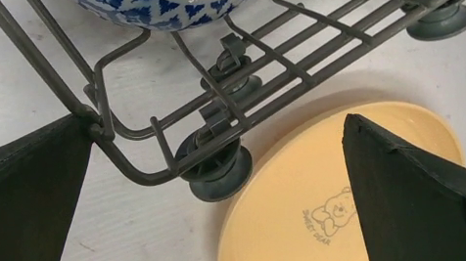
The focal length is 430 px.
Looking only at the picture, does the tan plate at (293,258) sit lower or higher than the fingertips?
Lower.
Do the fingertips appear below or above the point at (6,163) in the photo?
Above.
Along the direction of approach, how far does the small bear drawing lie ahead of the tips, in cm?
3.7 cm.
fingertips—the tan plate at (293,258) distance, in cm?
21.4 cm.
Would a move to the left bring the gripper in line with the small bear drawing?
No.
